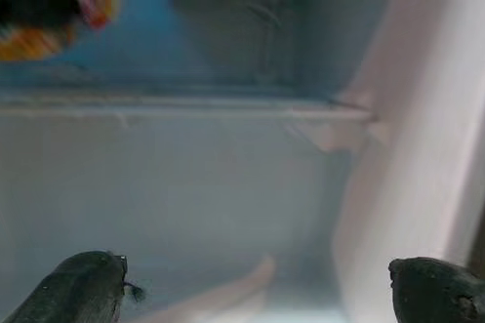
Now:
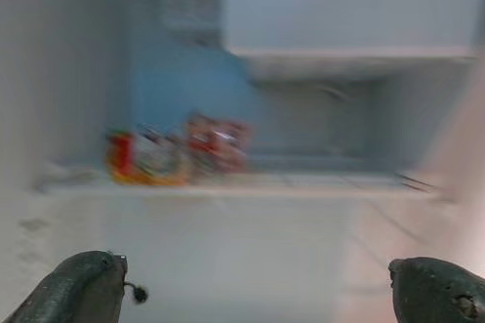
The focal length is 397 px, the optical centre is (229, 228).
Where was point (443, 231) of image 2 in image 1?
[375, 154]
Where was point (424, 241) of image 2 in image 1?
[356, 167]
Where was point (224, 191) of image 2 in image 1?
[143, 114]
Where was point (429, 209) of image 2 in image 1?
[362, 132]
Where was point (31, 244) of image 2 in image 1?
out of view
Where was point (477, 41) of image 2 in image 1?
out of view
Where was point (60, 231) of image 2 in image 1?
out of view
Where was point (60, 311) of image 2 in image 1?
on the gripper
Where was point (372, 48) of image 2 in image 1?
out of view
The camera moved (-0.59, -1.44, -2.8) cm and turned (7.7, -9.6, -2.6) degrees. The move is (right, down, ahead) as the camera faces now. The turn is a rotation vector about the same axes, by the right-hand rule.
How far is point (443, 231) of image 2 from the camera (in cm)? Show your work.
In image 1: (375, 154)
Lens distortion: small
Corrected for the turn = (375, 154) rotated by (-7.7, 9.6, 2.6) degrees = (456, 213)
Parallax in y = 213 − 231 = -18 px
Pixels from centre = 213 − 228 = -15 px
Depth = (focal length × move down − pixels from centre × move ahead) / parallax = (397 × (-1.44) − (-15) × (-2.8)) / (-18) = (-571.68 − 42) / (-18) = -613.68 / (-18) = 34.1 cm
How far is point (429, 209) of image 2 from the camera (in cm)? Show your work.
In image 1: (362, 132)
Lens distortion: small
Corrected for the turn = (362, 132) rotated by (-7.7, 9.6, 2.6) degrees = (440, 190)
Parallax in y = 190 − 209 = -19 px
Pixels from centre = 190 − 228 = -38 px
Depth = (focal length × move down − pixels from centre × move ahead) / parallax = (397 × (-1.44) − (-38) × (-2.8)) / (-19) = (-571.68 − 106.4) / (-19) = -678.08 / (-19) = 35.7 cm
